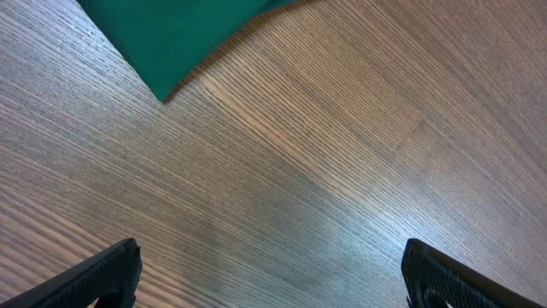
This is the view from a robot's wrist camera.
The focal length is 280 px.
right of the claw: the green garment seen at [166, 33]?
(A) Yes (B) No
B

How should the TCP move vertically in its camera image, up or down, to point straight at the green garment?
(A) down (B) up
B

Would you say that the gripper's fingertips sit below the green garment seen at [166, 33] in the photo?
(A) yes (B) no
A

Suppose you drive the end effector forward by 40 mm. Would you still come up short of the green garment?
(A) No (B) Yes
B

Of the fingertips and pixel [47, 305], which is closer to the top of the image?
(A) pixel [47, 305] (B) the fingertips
B

